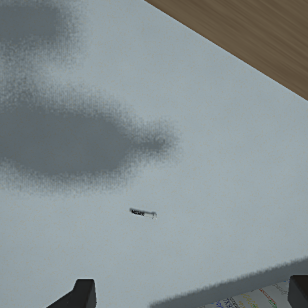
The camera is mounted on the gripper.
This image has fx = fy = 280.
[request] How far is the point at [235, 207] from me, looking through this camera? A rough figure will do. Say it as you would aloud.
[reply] twenty-two centimetres
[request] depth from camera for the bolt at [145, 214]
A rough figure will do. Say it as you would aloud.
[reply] twenty-one centimetres
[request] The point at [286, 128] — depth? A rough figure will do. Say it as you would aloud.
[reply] twenty-three centimetres
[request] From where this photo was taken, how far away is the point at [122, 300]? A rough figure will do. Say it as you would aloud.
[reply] twenty-two centimetres
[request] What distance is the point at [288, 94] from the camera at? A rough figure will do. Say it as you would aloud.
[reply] twenty-three centimetres
